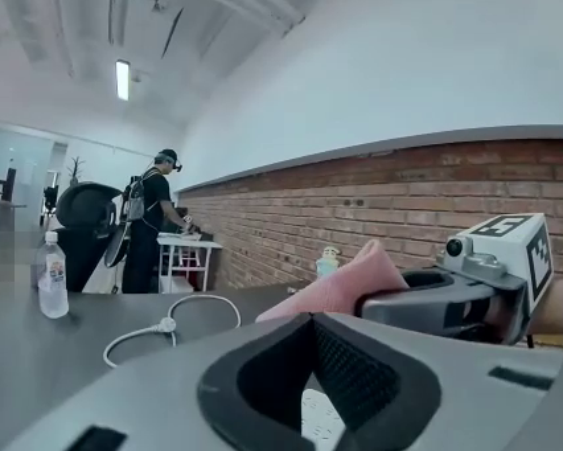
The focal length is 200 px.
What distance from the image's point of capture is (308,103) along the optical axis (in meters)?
1.051

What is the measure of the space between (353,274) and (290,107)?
4.390ft

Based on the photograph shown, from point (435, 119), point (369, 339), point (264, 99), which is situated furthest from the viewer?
point (264, 99)

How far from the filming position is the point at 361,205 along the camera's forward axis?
0.877 metres

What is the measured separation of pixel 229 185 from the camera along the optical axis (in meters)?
2.106

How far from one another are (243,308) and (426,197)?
2.582ft

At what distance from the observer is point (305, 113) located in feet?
3.487

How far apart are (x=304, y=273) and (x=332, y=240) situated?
0.881ft

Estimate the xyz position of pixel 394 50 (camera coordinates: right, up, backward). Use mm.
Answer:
(491, 795, -631)

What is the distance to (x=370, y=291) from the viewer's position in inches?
4.95

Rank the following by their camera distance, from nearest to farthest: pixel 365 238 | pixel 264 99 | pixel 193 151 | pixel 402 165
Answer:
pixel 402 165 → pixel 365 238 → pixel 264 99 → pixel 193 151

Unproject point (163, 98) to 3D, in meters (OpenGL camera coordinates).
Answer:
(-2.441, 2.493, -3.348)

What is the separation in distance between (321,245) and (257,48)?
241.3 cm

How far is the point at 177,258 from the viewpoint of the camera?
1.942m

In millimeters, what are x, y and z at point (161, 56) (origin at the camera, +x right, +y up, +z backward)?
(-1728, 2286, -2058)

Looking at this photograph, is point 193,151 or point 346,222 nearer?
point 346,222

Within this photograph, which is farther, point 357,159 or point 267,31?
point 267,31

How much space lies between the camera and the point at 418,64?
552mm

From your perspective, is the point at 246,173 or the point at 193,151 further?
the point at 193,151

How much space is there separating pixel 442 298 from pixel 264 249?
137.6 cm

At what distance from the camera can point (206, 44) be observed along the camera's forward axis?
6.632 feet

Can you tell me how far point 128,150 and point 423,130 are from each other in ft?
16.996

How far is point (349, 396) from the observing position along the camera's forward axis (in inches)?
2.84
